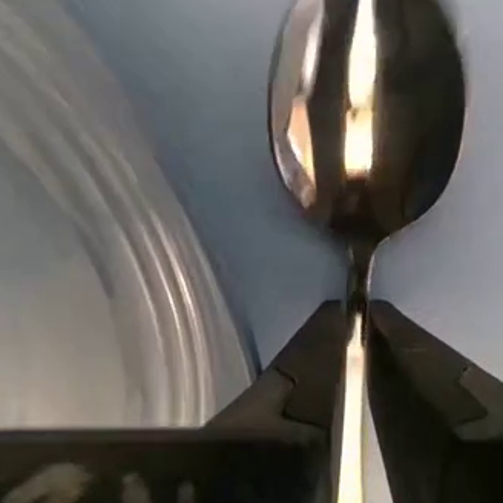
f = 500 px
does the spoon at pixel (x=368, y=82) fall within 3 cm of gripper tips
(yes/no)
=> No.
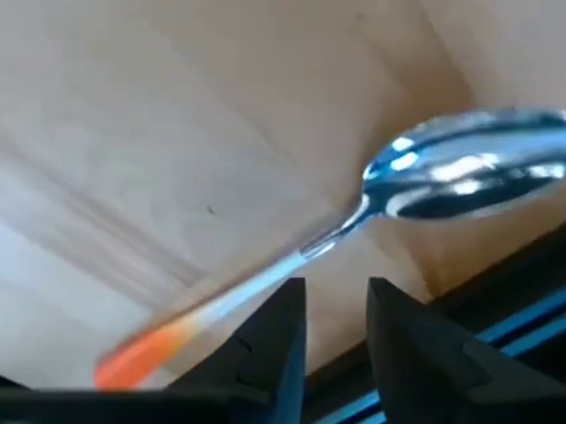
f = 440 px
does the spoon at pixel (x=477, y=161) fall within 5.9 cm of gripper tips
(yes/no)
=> Yes.
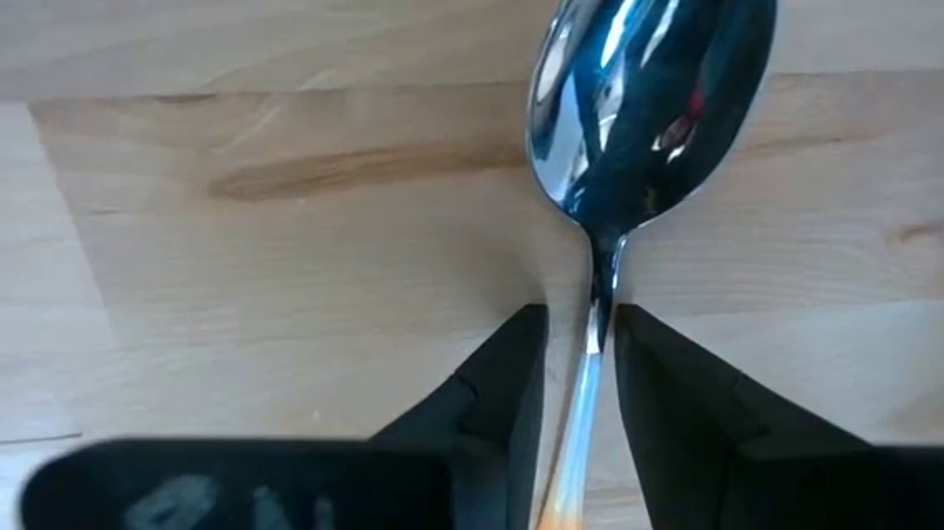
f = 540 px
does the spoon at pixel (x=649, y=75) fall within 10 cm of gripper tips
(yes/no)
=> Yes.
